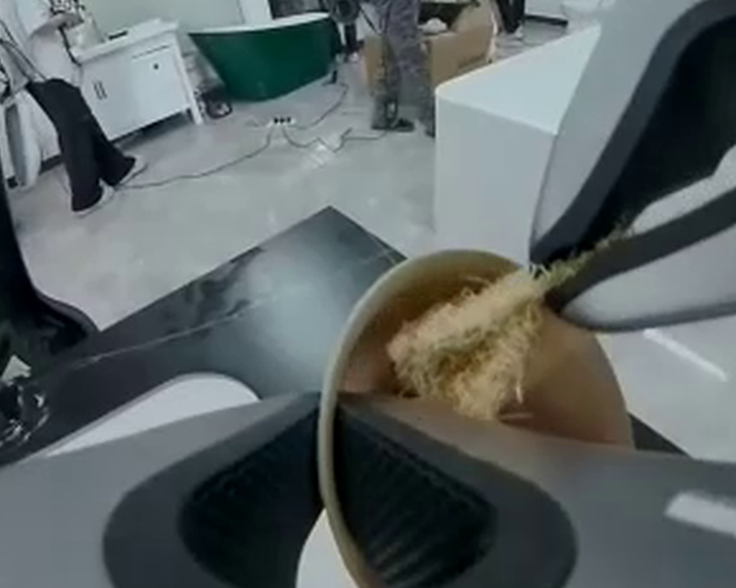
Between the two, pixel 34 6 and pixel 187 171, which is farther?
pixel 187 171

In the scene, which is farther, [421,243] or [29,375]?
[421,243]

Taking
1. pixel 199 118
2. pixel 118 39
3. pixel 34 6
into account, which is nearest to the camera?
pixel 34 6

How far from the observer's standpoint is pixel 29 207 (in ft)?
6.43

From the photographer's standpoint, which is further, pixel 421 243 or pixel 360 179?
pixel 360 179

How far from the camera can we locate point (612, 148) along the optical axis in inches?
3.28

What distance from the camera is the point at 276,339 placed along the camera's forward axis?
1.077 feet

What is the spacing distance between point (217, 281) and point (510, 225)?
104.4 cm

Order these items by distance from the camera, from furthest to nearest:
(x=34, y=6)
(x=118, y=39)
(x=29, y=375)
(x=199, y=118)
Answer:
(x=199, y=118), (x=118, y=39), (x=34, y=6), (x=29, y=375)

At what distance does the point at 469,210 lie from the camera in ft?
4.33

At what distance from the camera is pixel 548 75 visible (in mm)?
1175

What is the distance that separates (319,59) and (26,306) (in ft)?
10.00

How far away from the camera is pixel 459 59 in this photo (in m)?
2.23

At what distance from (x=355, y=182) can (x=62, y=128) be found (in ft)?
5.28

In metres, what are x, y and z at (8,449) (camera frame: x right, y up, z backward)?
(-0.298, -0.153, -0.251)

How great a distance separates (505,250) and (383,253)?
100.9 centimetres

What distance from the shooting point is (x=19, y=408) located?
272 mm

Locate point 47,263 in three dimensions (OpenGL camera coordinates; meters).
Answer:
(-1.620, 0.083, -1.586)

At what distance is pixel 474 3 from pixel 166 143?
2.36 meters

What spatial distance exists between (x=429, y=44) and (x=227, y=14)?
6.535ft

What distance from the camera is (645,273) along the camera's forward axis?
7.9cm

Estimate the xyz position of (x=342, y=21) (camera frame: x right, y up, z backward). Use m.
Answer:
(-0.182, 2.357, -2.806)

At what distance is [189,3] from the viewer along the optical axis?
7.883 feet
